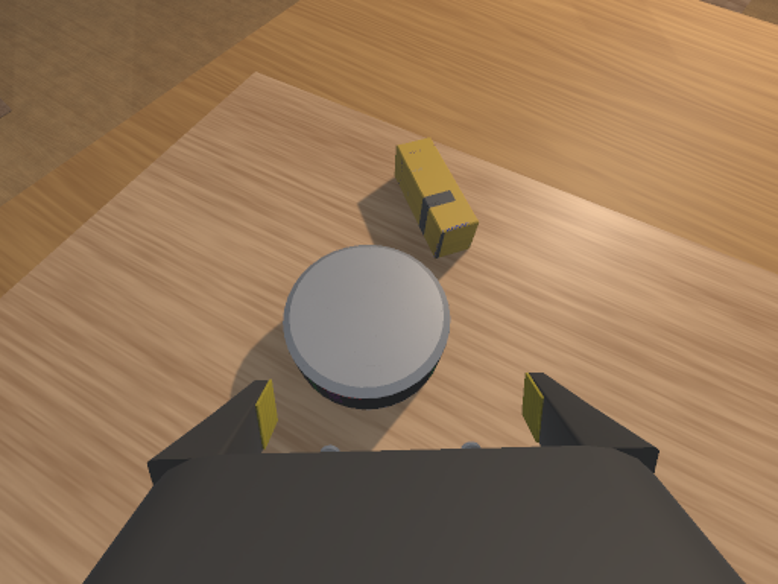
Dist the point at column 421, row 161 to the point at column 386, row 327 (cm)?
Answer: 11.9
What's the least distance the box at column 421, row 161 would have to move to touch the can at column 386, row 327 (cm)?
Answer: 2.5
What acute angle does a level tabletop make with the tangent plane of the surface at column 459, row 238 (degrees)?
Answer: 90
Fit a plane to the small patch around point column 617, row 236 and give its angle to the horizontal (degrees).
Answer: 0
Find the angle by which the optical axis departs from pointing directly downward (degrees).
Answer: 27
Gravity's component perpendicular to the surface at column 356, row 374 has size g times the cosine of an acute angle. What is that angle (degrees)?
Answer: 0
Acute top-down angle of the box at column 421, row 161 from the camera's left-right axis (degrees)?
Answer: 70
